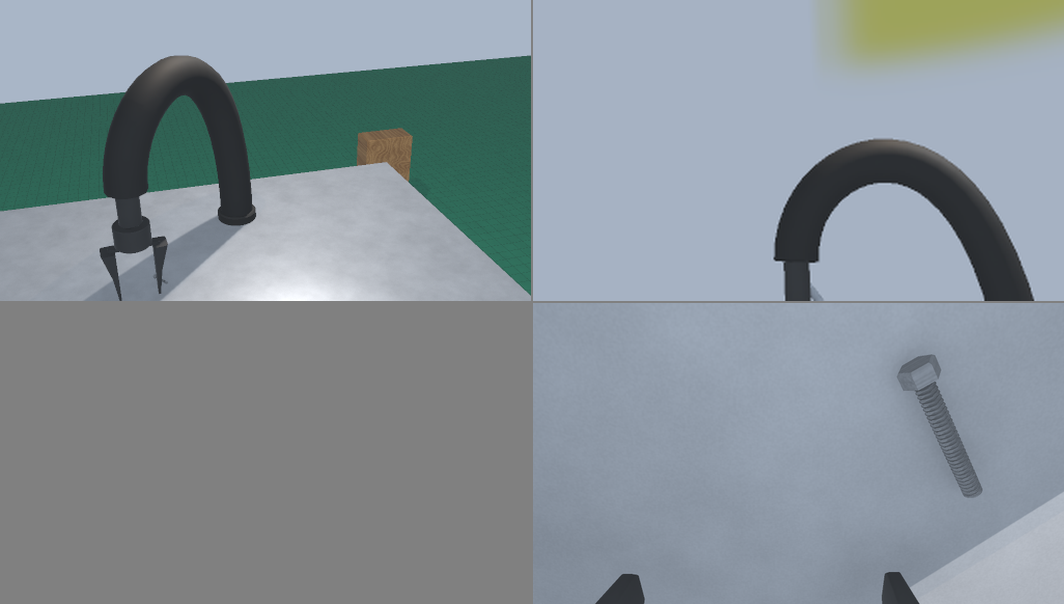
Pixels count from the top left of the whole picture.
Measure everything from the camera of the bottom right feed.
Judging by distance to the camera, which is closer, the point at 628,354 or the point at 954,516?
the point at 628,354

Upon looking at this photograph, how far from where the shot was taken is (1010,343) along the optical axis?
0.078m

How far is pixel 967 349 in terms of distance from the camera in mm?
79

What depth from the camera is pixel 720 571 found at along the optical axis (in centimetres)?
10.6

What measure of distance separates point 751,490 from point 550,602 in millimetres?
77

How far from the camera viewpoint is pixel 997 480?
0.094 metres

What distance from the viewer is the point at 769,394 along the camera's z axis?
83 mm

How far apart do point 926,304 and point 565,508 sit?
104 mm

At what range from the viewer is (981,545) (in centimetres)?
10.3

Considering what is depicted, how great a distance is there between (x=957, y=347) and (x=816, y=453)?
1.59 inches

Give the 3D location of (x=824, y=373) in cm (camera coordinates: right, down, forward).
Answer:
(0.6, -1.8, 8.1)

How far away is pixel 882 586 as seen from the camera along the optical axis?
0.359 feet

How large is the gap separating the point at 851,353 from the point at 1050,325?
44mm

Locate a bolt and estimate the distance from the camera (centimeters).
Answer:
(940, 419), 7.9 centimeters

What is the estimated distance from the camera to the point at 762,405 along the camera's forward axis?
84 millimetres

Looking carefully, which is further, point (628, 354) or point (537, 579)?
point (537, 579)

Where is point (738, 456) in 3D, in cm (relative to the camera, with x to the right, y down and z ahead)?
(-1.5, 0.1, 8.9)
